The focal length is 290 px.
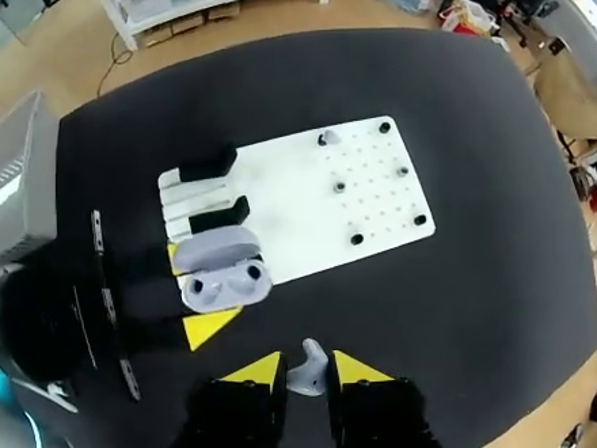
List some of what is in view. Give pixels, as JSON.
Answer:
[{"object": "pale earbud", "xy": [308, 372]}]

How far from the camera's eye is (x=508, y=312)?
300 mm

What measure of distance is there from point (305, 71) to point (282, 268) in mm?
265

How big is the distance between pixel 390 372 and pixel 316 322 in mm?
107

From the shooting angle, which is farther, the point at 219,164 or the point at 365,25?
the point at 365,25

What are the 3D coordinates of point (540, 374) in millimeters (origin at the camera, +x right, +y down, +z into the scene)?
(379, 226, 281)

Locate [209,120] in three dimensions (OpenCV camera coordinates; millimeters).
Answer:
(-113, -133, 337)

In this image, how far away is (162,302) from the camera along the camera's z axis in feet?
0.959

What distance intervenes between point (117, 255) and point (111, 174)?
0.109 m

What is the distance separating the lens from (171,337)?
0.285m

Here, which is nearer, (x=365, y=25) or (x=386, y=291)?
(x=386, y=291)

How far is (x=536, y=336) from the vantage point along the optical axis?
294 millimetres

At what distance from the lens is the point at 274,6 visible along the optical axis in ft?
4.373

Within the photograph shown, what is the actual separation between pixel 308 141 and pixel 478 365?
1.170 ft

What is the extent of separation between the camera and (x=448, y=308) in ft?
0.984

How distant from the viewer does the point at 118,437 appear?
249 mm

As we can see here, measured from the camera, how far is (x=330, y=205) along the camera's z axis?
311mm

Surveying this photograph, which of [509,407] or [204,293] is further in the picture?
[509,407]
